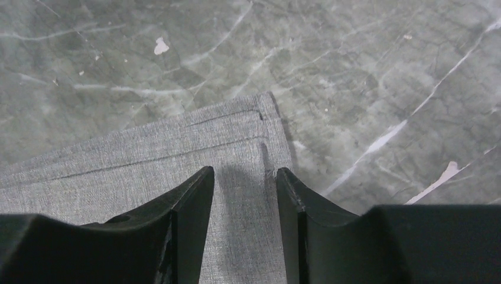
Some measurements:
how far to the small white scrap at pixel (162, 47) from the fingertips
Measure in centimeters. A rough figure will do. Format: JSON -> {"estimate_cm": 11}
Give me the side offset to the cloth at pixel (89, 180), measured from the fingertips. Measure in centimeters. A rough figure will do. Format: JSON Positive means right. -> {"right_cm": -11}
Could you estimate how far the cloth is from the camera in centimeters? A rough figure will do. Format: JSON -> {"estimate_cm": 17}
